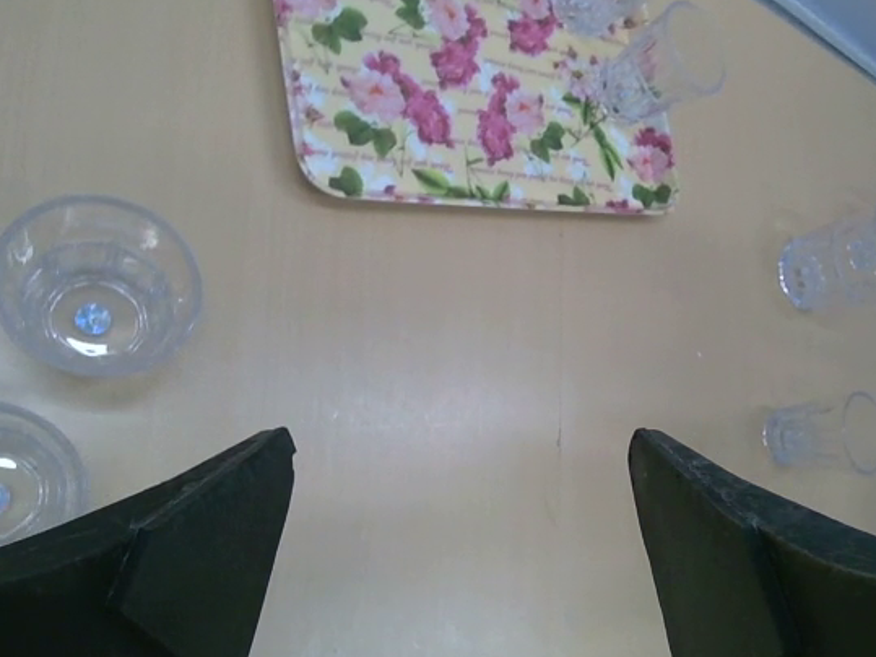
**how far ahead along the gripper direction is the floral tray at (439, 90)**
roughly 29.7 cm

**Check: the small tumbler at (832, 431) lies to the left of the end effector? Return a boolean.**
false

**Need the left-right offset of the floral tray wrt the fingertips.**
left by 2.1 cm

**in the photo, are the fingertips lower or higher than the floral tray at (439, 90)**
lower

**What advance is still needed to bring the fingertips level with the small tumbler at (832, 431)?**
roughly 19.4 cm

